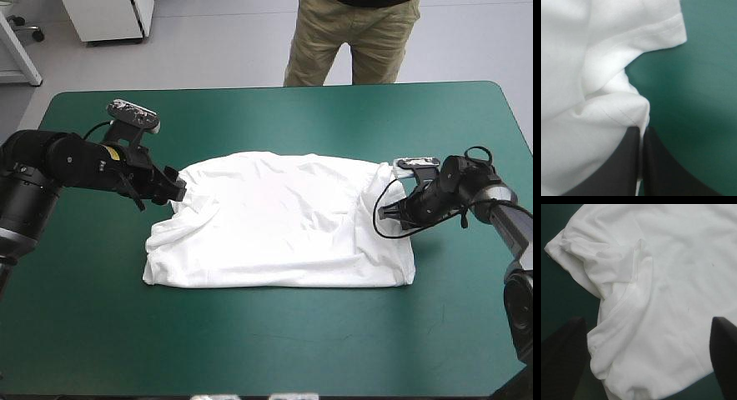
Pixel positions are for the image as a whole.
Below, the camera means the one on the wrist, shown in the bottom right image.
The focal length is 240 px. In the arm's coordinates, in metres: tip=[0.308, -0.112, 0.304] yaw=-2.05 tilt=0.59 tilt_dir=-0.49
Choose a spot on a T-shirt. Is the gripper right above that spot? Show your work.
T-shirt: at (699, 252)
Where the gripper would land: (649, 329)
Offset right in the image ~ 0.068 m
Offset up in the image ~ 0.096 m
Image right, in the arm's axes = (cos(yaw), sin(yaw)) = (cos(-2.05), sin(-2.05)) = (-0.461, -0.887)
Image up, in the arm's axes = (-sin(yaw), cos(yaw)) = (0.887, -0.461)
Move = offset right * image right + offset up * image up = 0.068 * (-0.461, -0.887) + 0.096 * (0.887, -0.461) = (0.054, -0.105) m
Target = tip + move = (0.308, -0.112) + (0.054, -0.105) = (0.362, -0.217) m
Length of the move = sqrt(0.054**2 + (-0.105)**2) = 0.118 m
Lined up (within 0.02 m)? 0.118 >= 0.02, so no
